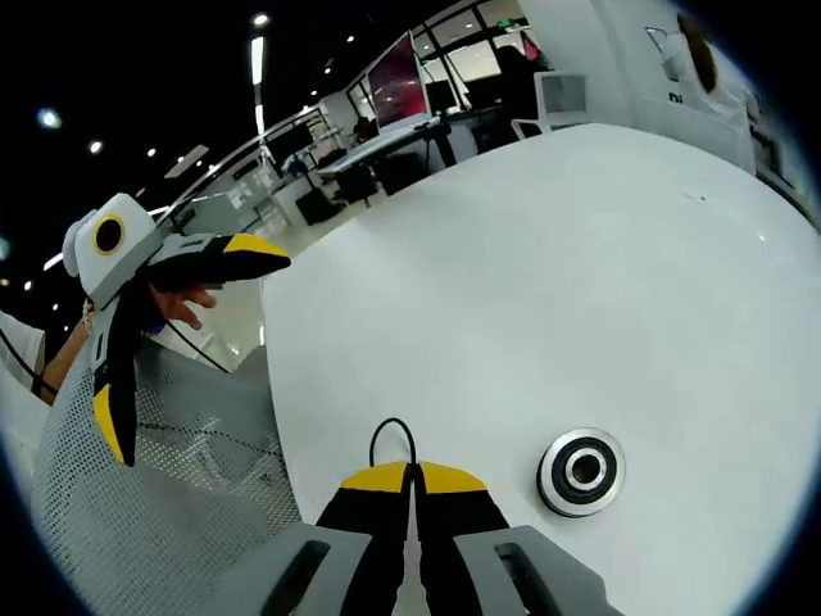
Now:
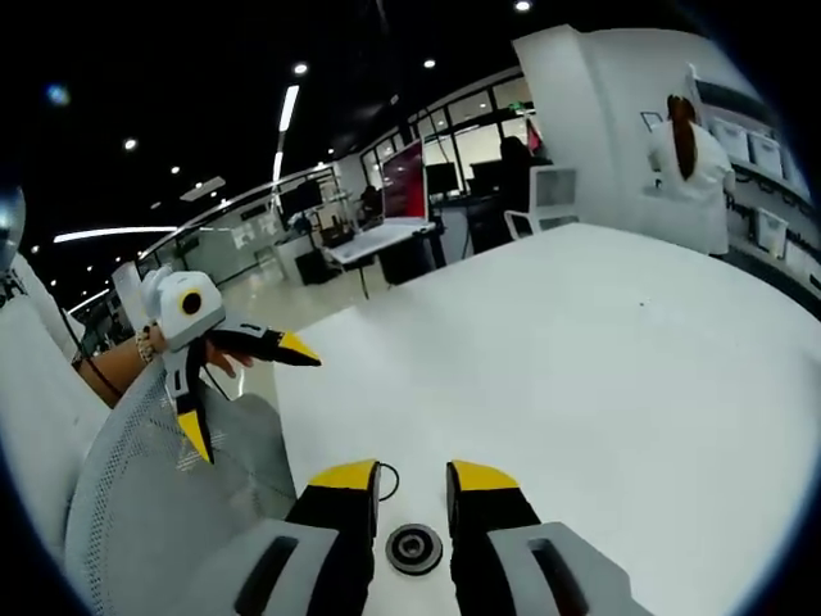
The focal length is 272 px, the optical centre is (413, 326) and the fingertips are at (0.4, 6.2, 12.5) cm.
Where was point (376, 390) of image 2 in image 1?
[388, 308]
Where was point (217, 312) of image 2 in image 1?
[148, 240]
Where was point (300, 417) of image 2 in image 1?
[293, 358]
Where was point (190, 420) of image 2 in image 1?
[103, 399]
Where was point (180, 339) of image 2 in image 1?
[104, 290]
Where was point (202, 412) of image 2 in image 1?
[126, 384]
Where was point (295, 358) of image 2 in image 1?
[254, 264]
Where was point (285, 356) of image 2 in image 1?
[240, 266]
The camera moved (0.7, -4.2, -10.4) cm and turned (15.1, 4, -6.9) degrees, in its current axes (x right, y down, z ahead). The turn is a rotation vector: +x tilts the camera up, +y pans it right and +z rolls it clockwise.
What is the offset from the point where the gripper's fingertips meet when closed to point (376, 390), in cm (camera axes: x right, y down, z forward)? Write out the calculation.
Same point in image 1: (388, 308)
Lens distortion: too large to triangulate
Estimated depth ≈ 34.4 cm
Right of the camera ≈ -4.8 cm
Down from the camera ≈ 8.3 cm
From the fingertips = (right, down, depth) − fingertips = (-4.8, 8.3, 34.4) − (0.4, 6.2, 12.5) = (-5.2, 2.1, 21.9) cm
Would the fingertips close on that exact spot? no
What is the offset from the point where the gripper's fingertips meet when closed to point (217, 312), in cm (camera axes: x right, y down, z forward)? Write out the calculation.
Same point in image 1: (148, 240)
Lens distortion: too large to triangulate
Estimated depth ≈ 23.0 cm
Right of the camera ≈ -20.5 cm
Down from the camera ≈ -1.5 cm
From the fingertips = (right, down, depth) − fingertips = (-20.5, -1.5, 23.0) − (0.4, 6.2, 12.5) = (-20.9, -7.7, 10.5) cm
Would the fingertips close on that exact spot? no
